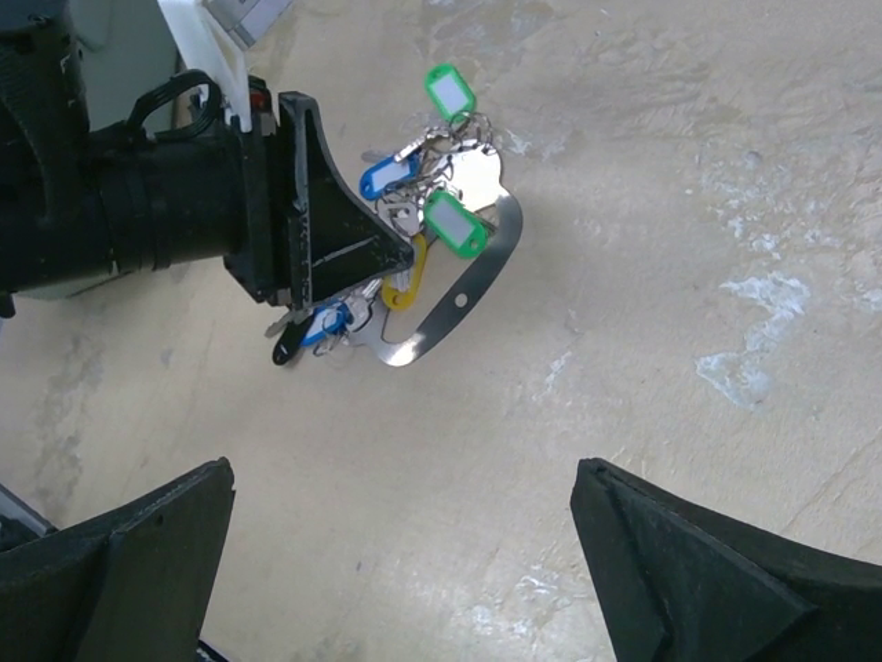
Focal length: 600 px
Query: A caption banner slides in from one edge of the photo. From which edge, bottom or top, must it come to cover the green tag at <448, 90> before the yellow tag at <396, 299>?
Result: top
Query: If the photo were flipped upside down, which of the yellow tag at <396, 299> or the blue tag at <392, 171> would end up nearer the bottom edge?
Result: the blue tag
